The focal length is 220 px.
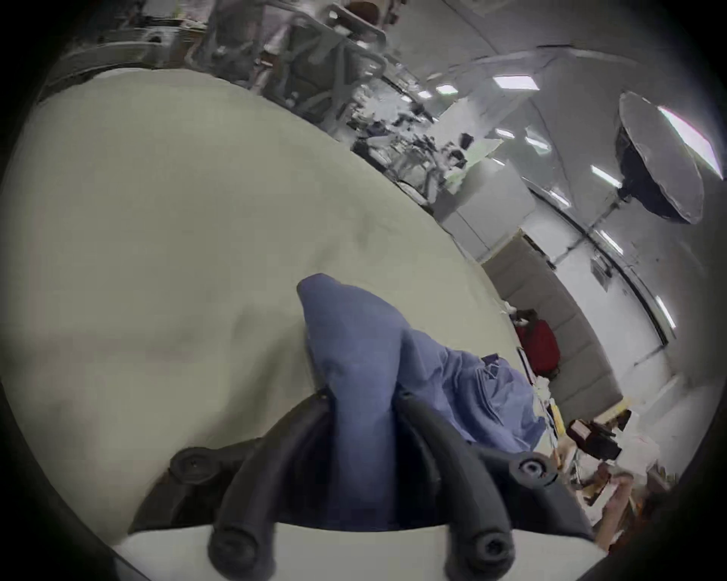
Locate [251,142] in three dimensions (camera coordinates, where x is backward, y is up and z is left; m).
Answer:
(-0.264, 0.241, 0.181)

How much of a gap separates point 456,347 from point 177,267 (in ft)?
1.080

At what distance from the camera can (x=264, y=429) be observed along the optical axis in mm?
83

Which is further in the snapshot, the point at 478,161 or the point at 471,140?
the point at 478,161

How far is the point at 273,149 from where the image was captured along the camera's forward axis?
0.971ft

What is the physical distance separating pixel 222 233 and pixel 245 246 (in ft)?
0.070

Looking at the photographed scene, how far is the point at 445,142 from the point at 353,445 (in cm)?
608.1

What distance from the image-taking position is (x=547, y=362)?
0.670 m

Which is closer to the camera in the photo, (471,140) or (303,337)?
(303,337)

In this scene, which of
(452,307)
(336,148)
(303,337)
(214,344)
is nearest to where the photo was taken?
(214,344)

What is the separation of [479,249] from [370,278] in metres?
3.661

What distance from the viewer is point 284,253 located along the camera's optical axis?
172mm

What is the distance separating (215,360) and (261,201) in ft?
0.551

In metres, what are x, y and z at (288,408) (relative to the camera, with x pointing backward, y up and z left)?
(-0.099, -0.062, 0.040)

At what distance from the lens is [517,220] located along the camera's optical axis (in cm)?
283.1

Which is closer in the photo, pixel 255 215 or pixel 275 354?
pixel 275 354

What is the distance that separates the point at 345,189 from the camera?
0.390 meters

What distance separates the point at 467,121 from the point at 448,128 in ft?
1.945

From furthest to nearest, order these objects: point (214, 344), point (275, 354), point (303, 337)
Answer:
point (303, 337) > point (275, 354) > point (214, 344)

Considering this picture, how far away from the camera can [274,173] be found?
0.808ft

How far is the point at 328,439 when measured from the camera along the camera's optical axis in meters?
0.070

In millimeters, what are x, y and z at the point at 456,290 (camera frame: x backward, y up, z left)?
(-478, 2, -216)

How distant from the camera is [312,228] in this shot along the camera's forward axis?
225mm
